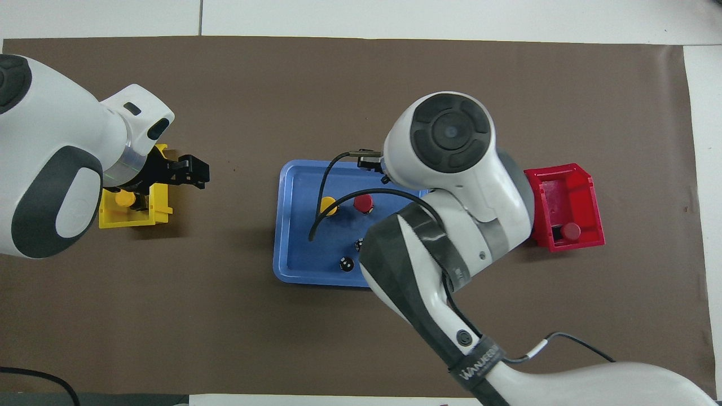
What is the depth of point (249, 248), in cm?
84.6
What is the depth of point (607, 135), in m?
0.879
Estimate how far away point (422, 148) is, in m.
0.321
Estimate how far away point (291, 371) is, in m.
0.816
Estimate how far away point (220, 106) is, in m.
0.881
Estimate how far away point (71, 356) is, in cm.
81.5
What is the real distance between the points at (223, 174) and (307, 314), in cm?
36.3
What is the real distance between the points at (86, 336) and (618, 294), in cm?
114.3
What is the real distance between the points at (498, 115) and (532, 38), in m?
0.201
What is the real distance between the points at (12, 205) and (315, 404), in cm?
67.4
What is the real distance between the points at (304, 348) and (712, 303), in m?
0.878
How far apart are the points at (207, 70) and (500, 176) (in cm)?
75.9
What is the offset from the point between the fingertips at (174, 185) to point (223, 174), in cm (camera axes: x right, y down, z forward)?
0.4, -3.5, 22.0
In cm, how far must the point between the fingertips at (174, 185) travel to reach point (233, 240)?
23.1
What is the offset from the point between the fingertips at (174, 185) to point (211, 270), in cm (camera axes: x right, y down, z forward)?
-1.2, 17.6, 19.3
